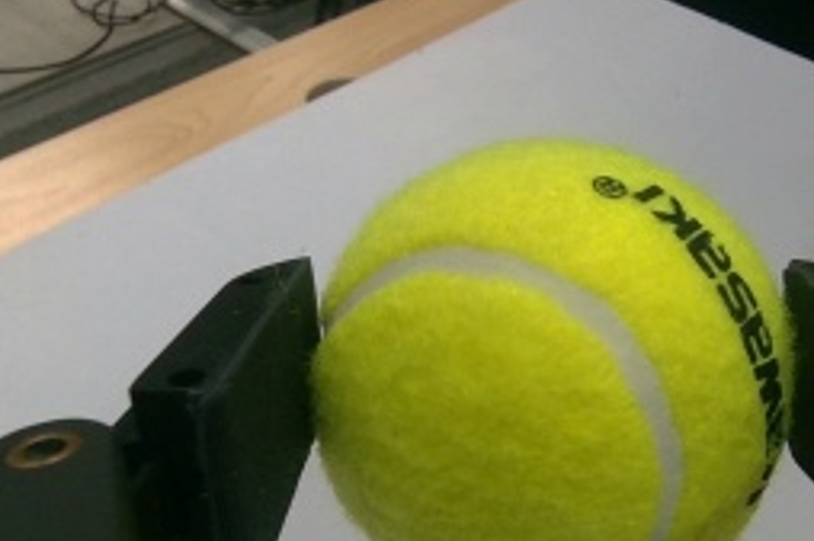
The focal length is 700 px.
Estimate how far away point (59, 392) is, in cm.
26.8
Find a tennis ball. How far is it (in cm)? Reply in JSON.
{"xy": [552, 360], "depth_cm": 8.2}
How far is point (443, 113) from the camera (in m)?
0.415
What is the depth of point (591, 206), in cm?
8.8
